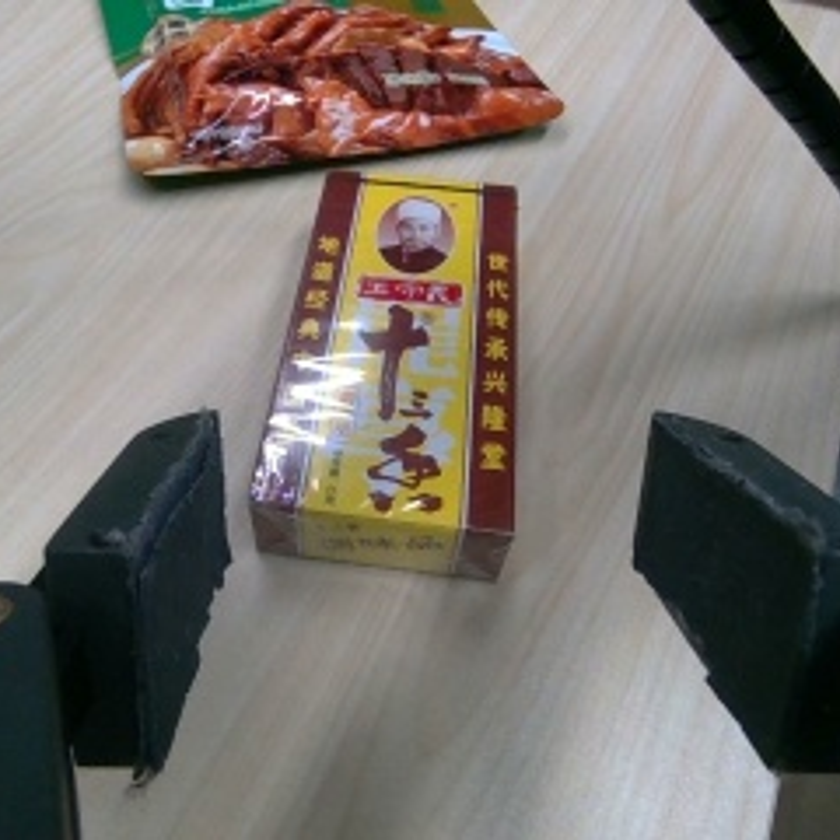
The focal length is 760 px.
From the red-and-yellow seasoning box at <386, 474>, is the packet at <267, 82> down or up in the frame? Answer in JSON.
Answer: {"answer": "up"}
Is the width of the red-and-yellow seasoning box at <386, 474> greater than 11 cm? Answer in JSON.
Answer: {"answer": false}
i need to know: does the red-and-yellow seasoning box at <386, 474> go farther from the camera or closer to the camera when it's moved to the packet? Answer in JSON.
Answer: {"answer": "farther"}
